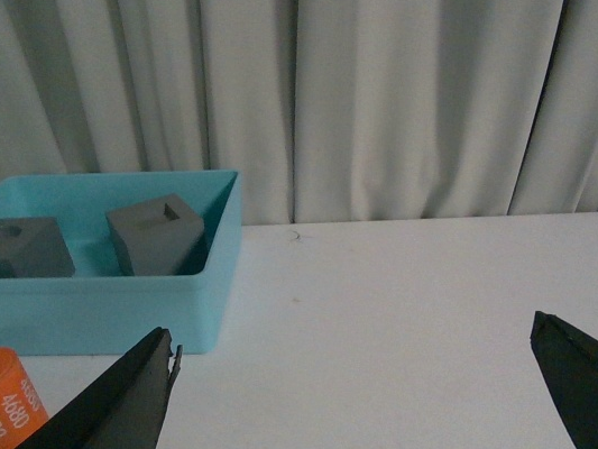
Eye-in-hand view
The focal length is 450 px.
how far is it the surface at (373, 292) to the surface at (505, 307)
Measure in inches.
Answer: about 5.8 in
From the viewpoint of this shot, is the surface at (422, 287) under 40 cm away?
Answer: no
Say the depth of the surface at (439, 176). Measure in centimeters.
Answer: about 63.9 cm
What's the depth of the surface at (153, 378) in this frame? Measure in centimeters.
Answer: about 8.8 cm
